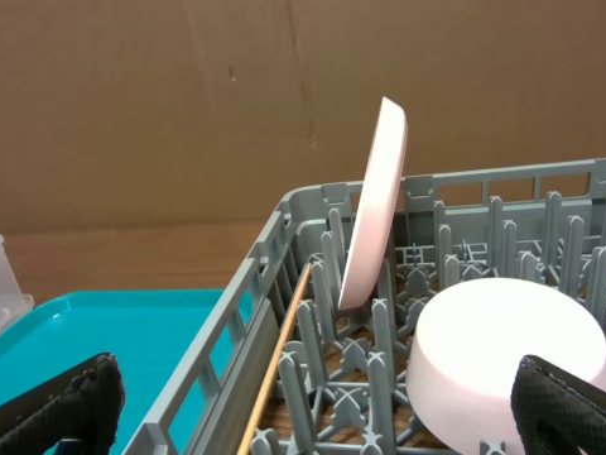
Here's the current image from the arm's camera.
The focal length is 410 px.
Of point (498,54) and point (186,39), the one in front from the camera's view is point (498,54).
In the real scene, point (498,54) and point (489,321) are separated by 16 inches, point to point.
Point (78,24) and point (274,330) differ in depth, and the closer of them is point (274,330).
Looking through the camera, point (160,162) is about 27 inches away.
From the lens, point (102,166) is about 28 inches away.
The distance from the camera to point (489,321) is 9 inches.
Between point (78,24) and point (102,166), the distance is 9 inches.
